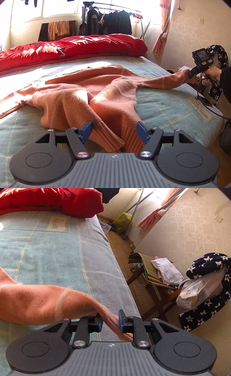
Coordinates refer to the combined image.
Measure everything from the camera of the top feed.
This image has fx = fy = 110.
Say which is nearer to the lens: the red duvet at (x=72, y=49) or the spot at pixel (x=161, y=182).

The spot at pixel (x=161, y=182).

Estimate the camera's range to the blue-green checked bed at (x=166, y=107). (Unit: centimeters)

36.6 centimeters.

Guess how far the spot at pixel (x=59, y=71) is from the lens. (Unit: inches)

20.4 inches.

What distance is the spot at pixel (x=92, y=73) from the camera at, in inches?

17.4 inches.

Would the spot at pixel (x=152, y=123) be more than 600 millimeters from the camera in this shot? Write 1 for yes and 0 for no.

0

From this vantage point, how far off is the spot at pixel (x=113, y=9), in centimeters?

177.9 centimeters.

